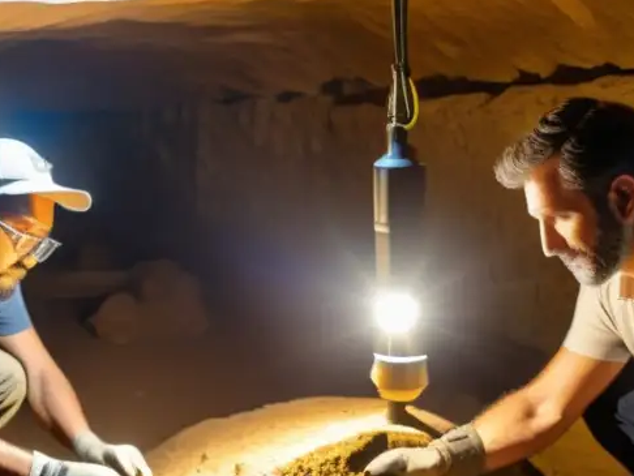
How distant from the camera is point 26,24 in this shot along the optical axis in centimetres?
437

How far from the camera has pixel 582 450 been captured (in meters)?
3.95

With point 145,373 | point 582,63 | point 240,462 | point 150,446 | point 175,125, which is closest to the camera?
point 240,462

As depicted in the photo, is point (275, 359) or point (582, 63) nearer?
point (582, 63)

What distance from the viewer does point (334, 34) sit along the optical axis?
513 centimetres

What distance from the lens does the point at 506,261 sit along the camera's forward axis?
4447mm

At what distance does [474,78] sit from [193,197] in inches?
109

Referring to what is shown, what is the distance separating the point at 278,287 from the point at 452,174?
1.91 metres

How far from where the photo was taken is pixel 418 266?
2.85 metres

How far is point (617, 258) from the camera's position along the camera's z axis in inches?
109

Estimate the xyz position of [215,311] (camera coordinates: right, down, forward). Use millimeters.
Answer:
(-619, 447, 6617)

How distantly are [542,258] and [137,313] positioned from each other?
286 centimetres

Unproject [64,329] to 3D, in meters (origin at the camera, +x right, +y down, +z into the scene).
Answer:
(-1.51, 0.55, 6.41)

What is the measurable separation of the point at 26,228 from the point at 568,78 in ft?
6.71

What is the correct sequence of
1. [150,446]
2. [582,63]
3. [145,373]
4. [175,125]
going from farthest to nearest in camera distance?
[175,125]
[145,373]
[150,446]
[582,63]

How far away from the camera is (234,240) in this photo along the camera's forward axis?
6652 mm

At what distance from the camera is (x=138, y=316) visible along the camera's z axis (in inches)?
250

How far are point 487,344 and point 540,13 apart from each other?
1.37 m

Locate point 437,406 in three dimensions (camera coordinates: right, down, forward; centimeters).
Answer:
(48, 67, 435)

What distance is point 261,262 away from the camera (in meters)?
6.48

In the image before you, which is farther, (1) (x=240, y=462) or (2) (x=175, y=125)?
(2) (x=175, y=125)

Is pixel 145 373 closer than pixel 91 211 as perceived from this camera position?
Yes

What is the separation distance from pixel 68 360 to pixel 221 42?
1931mm
